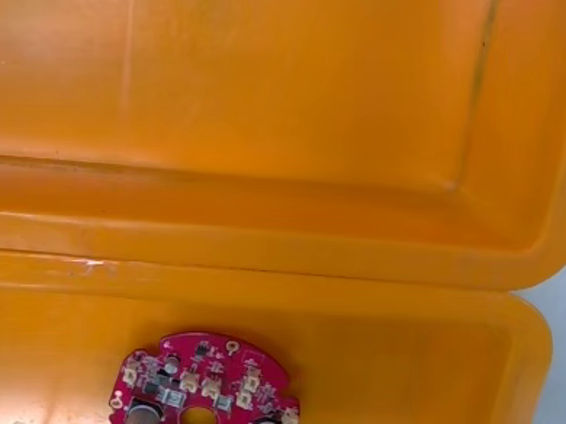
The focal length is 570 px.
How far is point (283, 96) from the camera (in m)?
0.249
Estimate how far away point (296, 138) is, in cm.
25.5
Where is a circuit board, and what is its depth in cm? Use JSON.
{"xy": [237, 398], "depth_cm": 27.7}
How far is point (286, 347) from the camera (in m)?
0.284
